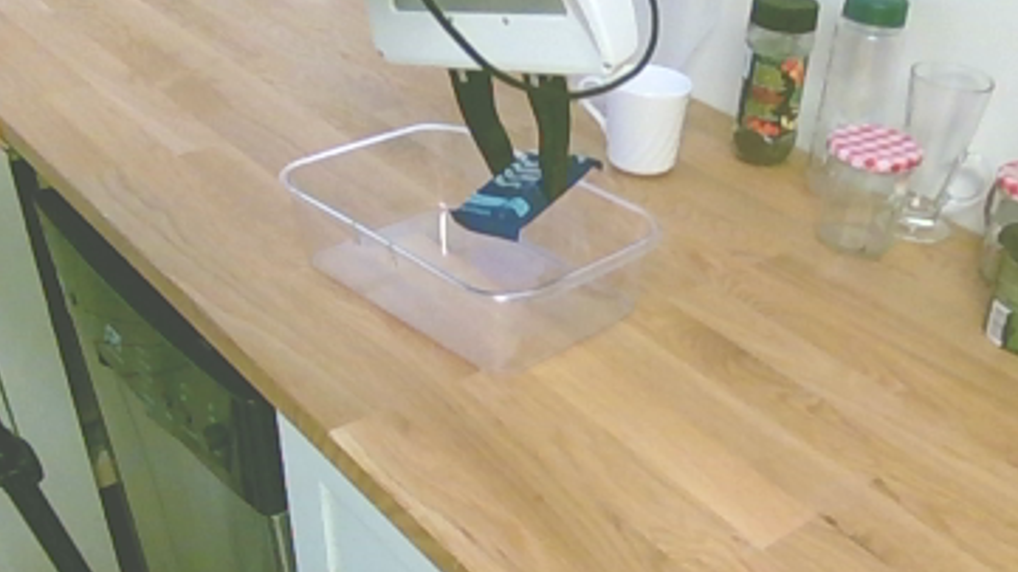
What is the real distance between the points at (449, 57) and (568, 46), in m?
0.10
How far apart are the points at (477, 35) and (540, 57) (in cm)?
4.8
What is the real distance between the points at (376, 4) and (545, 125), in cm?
14.2
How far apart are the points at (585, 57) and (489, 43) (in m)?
0.07
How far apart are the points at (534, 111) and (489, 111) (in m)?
0.04
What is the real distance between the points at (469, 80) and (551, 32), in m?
0.09
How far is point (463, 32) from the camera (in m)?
0.73
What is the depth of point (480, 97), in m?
0.77
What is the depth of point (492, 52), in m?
0.73
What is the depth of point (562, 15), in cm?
68.4
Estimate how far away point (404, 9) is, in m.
0.74
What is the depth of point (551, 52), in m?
0.70
